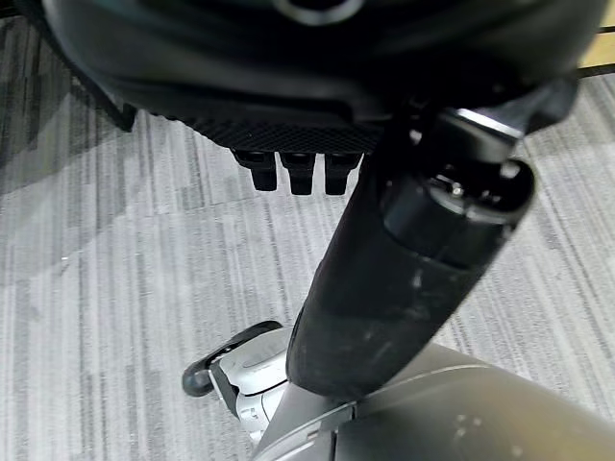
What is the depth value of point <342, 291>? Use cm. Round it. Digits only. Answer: 7
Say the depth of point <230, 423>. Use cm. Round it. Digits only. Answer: 56
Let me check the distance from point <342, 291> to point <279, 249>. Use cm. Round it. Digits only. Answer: 59
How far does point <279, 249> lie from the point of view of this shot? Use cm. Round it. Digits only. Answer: 66
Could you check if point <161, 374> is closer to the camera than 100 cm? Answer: Yep
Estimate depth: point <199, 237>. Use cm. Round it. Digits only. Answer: 66
